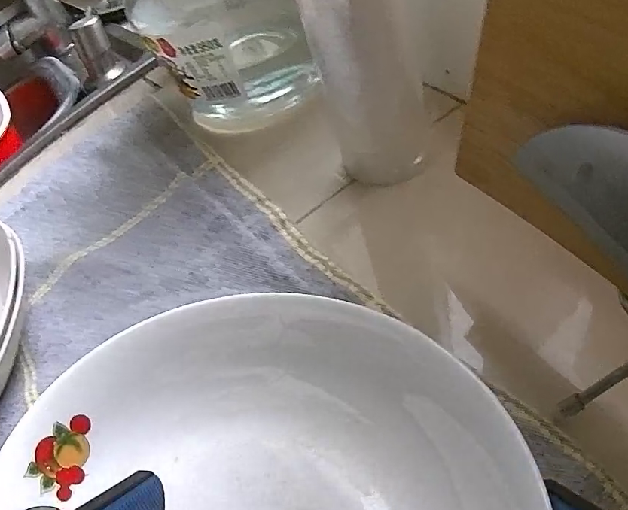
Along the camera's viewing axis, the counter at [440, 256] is 9.8in out.
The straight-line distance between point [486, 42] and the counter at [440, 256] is 4.3in.
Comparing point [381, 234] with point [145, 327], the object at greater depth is point [381, 234].
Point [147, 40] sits 12.1in from the camera.
